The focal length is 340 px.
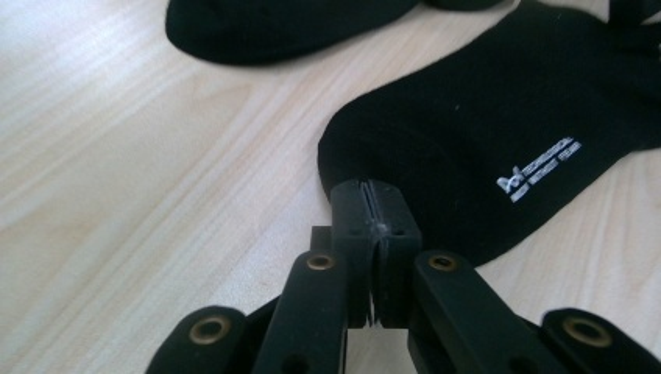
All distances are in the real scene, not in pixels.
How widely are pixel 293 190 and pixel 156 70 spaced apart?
3.32 inches

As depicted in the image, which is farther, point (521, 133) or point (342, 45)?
point (342, 45)

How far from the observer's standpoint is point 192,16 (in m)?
0.157

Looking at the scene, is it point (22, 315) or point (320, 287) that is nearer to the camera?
point (320, 287)

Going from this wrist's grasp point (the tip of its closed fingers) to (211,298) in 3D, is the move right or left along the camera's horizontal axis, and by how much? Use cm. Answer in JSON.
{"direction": "left", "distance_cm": 4.9}

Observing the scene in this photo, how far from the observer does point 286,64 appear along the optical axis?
15.7 centimetres

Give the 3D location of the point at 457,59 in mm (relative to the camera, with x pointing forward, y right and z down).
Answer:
(163, 61, -62)

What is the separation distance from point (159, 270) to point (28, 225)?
49 mm

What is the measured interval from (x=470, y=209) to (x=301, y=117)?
77mm

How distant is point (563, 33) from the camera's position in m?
0.173

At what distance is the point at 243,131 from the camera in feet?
0.458

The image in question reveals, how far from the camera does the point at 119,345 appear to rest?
0.104 m

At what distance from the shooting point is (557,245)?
0.129m

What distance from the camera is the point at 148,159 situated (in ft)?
0.429

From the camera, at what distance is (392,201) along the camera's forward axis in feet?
0.294

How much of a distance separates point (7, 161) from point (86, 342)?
7.6 centimetres

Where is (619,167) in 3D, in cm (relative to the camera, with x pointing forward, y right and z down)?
(14.1, 12.1, -0.8)

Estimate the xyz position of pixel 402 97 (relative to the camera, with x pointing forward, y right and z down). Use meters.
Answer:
(0.142, 0.030, -0.038)

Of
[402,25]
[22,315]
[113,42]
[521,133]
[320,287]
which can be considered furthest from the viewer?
[402,25]

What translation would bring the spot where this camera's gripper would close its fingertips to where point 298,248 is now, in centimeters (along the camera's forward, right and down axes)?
(0.7, -2.1, 1.4)

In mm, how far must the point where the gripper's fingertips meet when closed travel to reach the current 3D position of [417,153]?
30

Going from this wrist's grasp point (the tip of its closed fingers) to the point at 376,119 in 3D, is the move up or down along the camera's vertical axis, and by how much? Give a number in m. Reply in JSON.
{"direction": "up", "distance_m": 0.034}

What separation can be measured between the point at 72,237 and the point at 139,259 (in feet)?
0.082

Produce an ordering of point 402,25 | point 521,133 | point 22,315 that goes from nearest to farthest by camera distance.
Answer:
point 22,315 < point 521,133 < point 402,25

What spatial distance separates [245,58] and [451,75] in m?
0.095

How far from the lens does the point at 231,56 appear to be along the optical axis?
0.154 m

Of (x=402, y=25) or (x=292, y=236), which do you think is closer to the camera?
(x=292, y=236)
